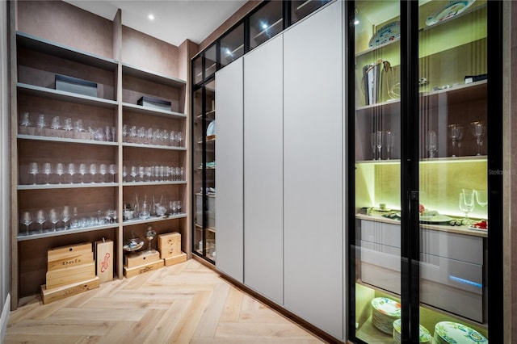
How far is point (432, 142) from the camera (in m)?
1.20
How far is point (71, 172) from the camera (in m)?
2.36
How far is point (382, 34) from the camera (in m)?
1.37
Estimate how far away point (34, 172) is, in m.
2.14
